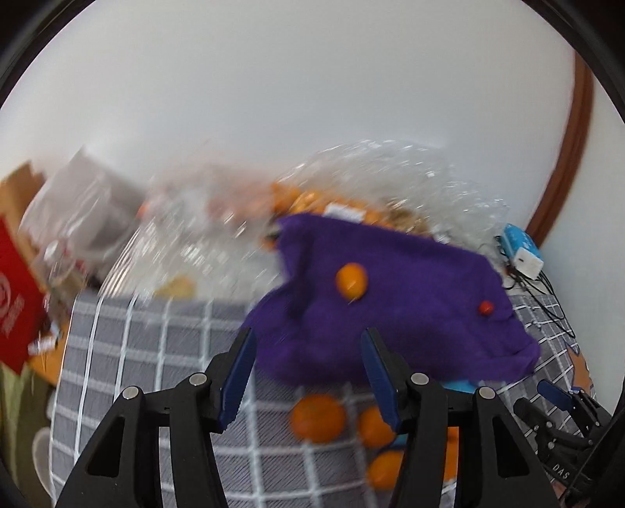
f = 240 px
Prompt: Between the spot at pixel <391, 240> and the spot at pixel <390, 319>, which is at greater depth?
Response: the spot at pixel <391, 240>

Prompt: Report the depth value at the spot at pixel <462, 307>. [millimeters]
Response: 281 millimeters

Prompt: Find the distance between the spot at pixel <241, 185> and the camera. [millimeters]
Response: 313 millimeters

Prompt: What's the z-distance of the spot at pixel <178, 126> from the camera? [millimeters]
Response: 327 millimeters

